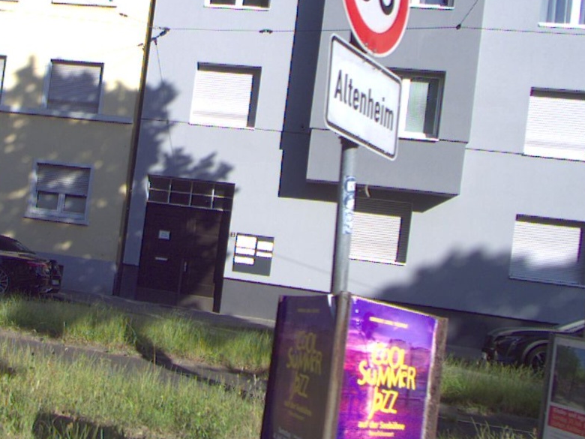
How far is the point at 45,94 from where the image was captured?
67.3 feet

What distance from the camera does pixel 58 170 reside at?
67.3 feet

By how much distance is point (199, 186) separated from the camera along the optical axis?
76.8 ft

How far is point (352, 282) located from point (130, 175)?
260 inches

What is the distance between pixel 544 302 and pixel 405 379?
17.8 metres

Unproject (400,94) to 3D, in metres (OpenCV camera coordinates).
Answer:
(0.43, -0.50, 3.25)

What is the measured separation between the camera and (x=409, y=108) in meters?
3.05

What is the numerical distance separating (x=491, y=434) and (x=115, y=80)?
15.2 metres

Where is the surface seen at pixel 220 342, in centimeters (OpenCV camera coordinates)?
(-103, 169, 1055)

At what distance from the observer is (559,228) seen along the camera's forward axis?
797 inches

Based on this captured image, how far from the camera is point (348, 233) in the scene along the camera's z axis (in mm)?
20266

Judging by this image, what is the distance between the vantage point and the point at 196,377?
358 inches

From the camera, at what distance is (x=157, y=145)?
20.2 metres

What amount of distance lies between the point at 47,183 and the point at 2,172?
139cm

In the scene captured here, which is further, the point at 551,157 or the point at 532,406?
the point at 551,157

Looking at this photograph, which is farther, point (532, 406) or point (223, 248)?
point (223, 248)

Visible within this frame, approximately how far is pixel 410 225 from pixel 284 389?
449 inches

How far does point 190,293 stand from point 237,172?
11.3ft

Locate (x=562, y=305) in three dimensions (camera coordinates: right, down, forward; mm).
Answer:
(6408, 2048, 19824)

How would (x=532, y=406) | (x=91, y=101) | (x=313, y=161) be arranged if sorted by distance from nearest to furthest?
1. (x=532, y=406)
2. (x=313, y=161)
3. (x=91, y=101)

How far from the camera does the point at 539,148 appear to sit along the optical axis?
20.4m

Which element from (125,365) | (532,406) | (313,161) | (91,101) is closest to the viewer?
(125,365)

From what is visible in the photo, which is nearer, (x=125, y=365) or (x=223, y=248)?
(x=125, y=365)
